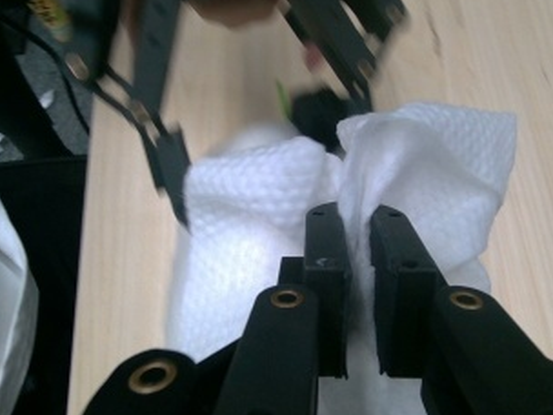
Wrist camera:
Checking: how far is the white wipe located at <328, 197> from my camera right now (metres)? It's roughly 0.111 m from the lens.
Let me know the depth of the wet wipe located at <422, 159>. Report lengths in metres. I'd say 0.111 m.
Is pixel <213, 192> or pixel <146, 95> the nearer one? Pixel <213, 192> is closest.
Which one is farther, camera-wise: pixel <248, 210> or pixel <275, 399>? Farther: pixel <248, 210>
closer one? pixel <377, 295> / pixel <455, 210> That's pixel <377, 295>.
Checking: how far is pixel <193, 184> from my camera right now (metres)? Close to 0.116 m.
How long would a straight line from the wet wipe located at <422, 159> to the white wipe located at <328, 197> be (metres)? ~0.030 m
